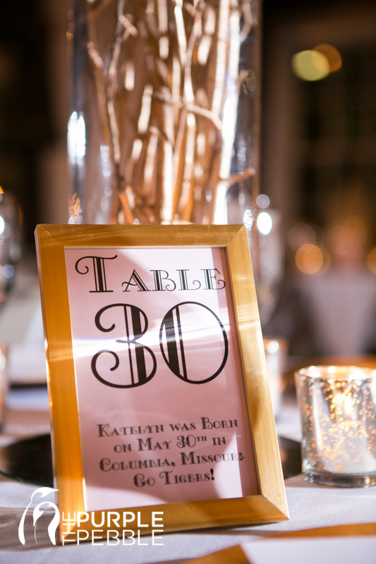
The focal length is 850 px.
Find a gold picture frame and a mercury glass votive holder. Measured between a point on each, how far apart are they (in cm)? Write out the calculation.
Gold picture frame: pixel (66, 380), depth ≈ 50.0 cm
Mercury glass votive holder: pixel (338, 424), depth ≈ 57.1 cm
Difference across the image ≈ 17.6 cm
Depth difference = 57.1 - 50.0 = 7.1 cm
Total distance = √(difference across the image² + depth difference²) = √(17.6² + 7.1²) = 19.0 cm
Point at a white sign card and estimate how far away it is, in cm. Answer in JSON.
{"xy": [158, 378], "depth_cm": 52.2}
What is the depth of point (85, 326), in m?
0.518
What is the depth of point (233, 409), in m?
0.527
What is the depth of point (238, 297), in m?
0.551
